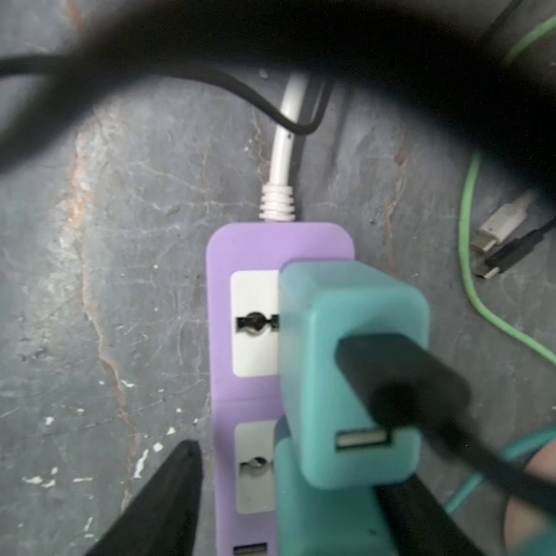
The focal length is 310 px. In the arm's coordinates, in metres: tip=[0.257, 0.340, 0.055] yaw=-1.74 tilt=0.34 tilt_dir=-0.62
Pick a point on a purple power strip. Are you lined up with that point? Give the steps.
Purple power strip: at (249, 246)
Going straight down, the gripper lands at: (271, 423)
Gap right in the image: about -0.007 m
Gap up in the image: about 0.058 m
Image right, in the arm's axes = (cos(yaw), sin(yaw)) = (cos(-1.74), sin(-1.74)) = (-0.168, -0.986)
Image up, in the arm's axes = (-sin(yaw), cos(yaw)) = (0.986, -0.168)
Move = gap right * image right + gap up * image up = -0.007 * (-0.168, -0.986) + 0.058 * (0.986, -0.168) = (0.058, -0.003) m
New position = tip + move = (0.257, 0.340) + (0.058, -0.003) = (0.315, 0.337) m
Length of the move = sqrt(0.058^2 + (-0.003)^2) = 0.058 m
Lined up (within 0.02 m)? 0.058 >= 0.02, so no
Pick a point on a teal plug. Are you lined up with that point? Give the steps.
Teal plug: at (339, 298)
Going straight down, the gripper lands at: (271, 423)
Gap right in the image: about 0.008 m
Gap up in the image: about 0.051 m
Image right, in the arm's axes = (cos(yaw), sin(yaw)) = (cos(-1.74), sin(-1.74)) = (-0.168, -0.986)
Image up, in the arm's axes = (-sin(yaw), cos(yaw)) = (0.986, -0.168)
Move = gap right * image right + gap up * image up = 0.008 * (-0.168, -0.986) + 0.051 * (0.986, -0.168) = (0.049, -0.016) m
New position = tip + move = (0.257, 0.340) + (0.049, -0.016) = (0.306, 0.324) m
Length of the move = sqrt(0.049^2 + (-0.016)^2) = 0.052 m
Lined up (within 0.02 m)? 0.052 >= 0.02, so no
